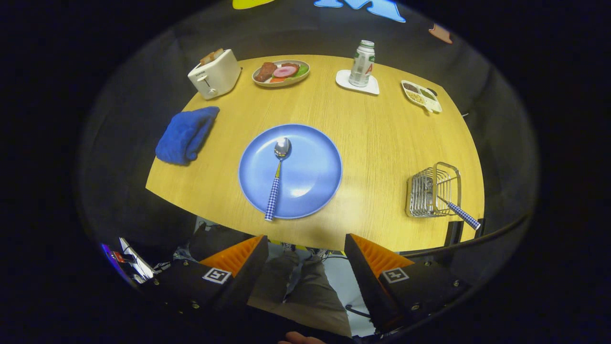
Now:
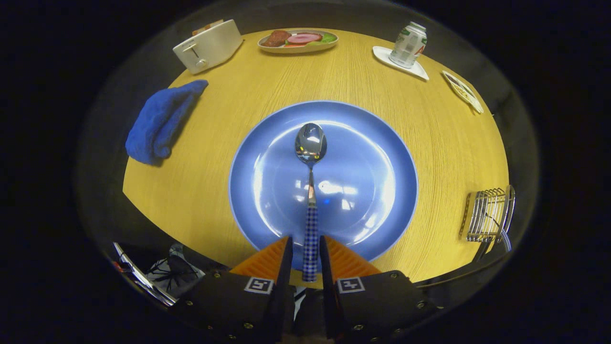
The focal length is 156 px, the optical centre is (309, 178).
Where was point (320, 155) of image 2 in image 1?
[286, 154]
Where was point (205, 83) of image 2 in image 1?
[217, 109]
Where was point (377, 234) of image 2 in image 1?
[319, 199]
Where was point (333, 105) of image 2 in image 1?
[294, 127]
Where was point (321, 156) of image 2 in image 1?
[287, 156]
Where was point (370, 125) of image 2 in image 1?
[316, 137]
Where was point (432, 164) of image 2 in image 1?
[366, 157]
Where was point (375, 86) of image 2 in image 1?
[329, 108]
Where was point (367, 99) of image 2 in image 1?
[321, 119]
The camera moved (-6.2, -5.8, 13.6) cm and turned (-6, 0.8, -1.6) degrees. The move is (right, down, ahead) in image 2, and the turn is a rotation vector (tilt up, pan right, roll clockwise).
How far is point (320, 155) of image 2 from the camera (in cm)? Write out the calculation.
Match in image 1: (286, 154)
Lens distortion: small
Corrected for the turn = (286, 154) rotated by (6, -0.8, 1.6) degrees = (284, 136)
Disparity in x = 284 − 320 = -36 px
Pixels from centre = 284 − 309 = -25 px
Depth = (focal length × move right − pixels from centre × move ahead) ÷ disparity = (156 × (-6.2) − (-25) × 13.6) ÷ (-36) = (-967.2 − (-340)) ÷ (-36) = -627.2 ÷ (-36) = 17.4 cm
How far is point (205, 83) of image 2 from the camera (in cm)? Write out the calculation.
Match in image 1: (217, 109)
Lens distortion: too large to triangulate
Estimated depth ≈ 21.9 cm
